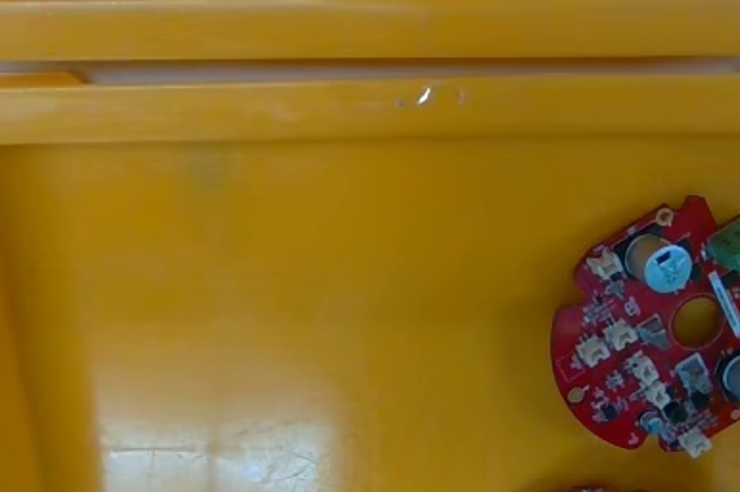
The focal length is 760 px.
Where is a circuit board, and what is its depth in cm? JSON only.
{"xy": [620, 362], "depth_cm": 26.4}
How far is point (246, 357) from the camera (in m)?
0.280
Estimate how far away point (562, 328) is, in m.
0.260
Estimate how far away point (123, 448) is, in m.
0.296
